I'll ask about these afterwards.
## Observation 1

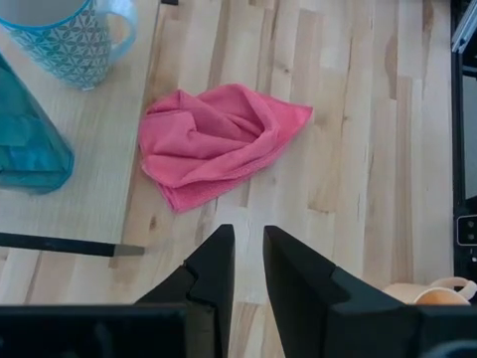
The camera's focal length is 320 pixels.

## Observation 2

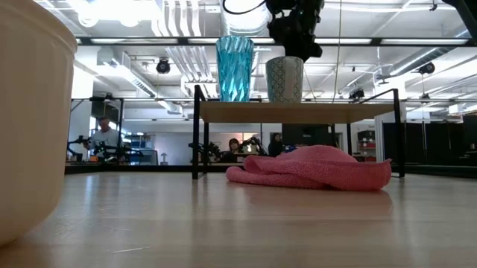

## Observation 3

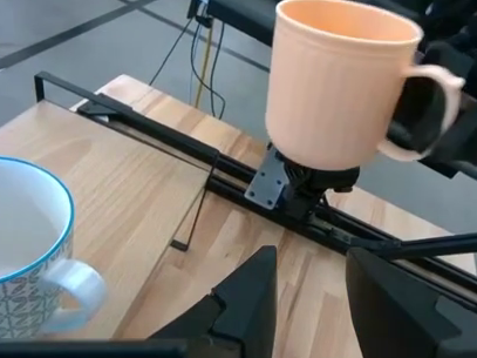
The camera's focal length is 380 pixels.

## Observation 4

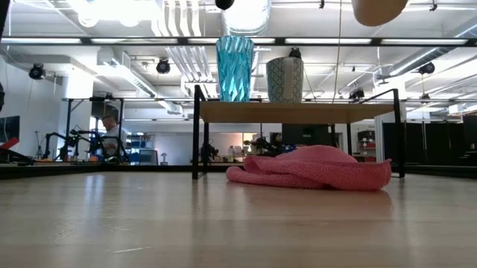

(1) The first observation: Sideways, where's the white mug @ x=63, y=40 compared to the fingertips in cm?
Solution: Left by 13.0 cm
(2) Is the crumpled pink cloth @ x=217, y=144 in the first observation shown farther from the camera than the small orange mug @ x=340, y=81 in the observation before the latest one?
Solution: Yes
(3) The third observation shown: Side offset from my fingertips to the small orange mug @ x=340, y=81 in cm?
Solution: Right by 2.3 cm
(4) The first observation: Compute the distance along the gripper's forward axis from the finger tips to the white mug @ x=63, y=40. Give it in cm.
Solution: Approx. 16.8 cm
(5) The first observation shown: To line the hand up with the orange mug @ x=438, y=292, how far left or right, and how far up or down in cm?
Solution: Right by 24.8 cm, down by 19.6 cm
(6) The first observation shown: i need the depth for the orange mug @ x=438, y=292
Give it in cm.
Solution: Approx. 37.9 cm
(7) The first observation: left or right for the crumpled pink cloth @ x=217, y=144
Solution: Left
